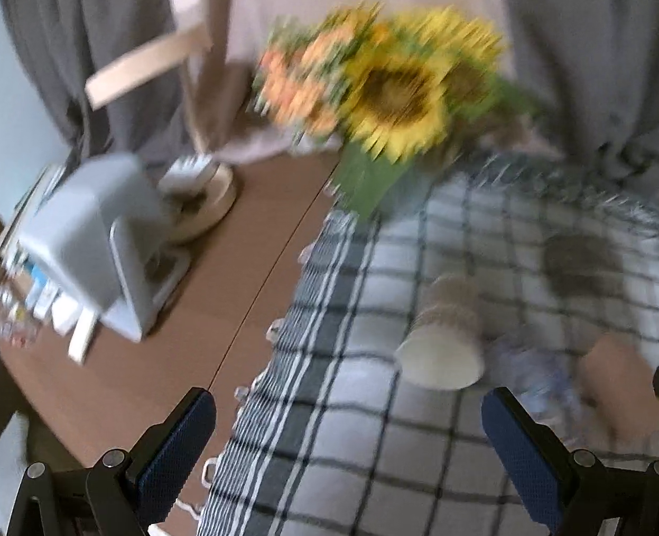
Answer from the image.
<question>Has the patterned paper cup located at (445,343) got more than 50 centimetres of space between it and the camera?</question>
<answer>No</answer>
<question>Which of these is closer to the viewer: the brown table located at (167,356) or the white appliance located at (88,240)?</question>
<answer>The white appliance</answer>
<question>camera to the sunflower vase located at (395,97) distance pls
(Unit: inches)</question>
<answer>9.6 inches</answer>
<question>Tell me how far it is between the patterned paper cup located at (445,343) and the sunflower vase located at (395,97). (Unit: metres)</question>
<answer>0.205 metres</answer>
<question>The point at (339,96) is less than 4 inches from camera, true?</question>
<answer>No</answer>
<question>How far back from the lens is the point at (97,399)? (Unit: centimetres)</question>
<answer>30.9 centimetres</answer>
